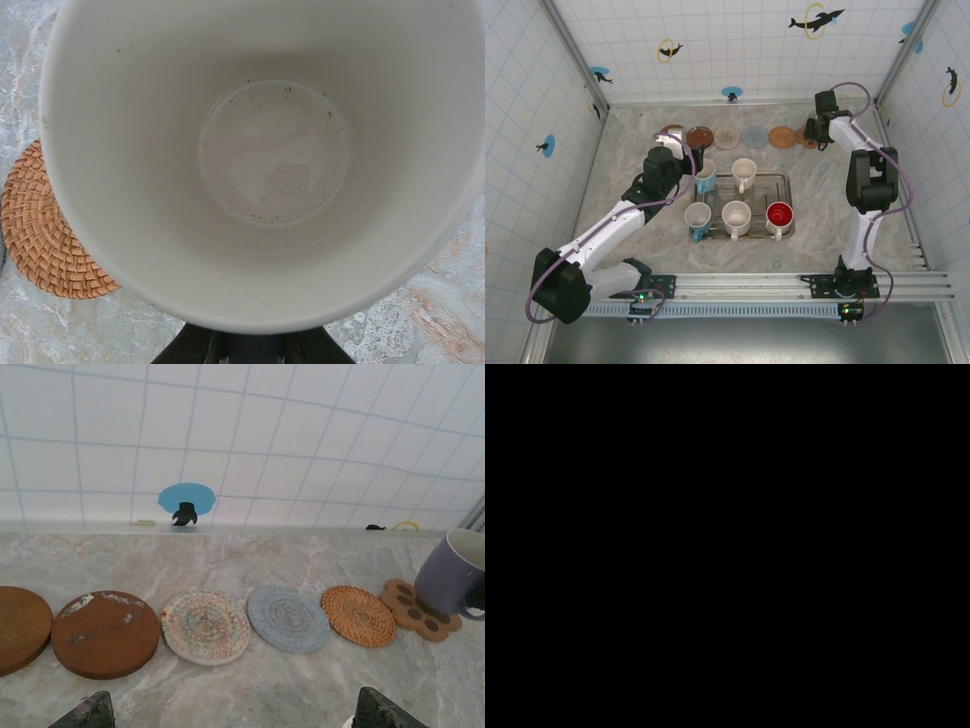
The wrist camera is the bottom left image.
1. How far forward along the tool axis does the lavender cup at (x=456, y=571) sit relative to the gripper's fingertips? No need to be exact.
About 33cm
2. Need the left-right offset of the lavender cup at (x=456, y=571) wrt the fingertips. No need to be exact.
Right: 28cm
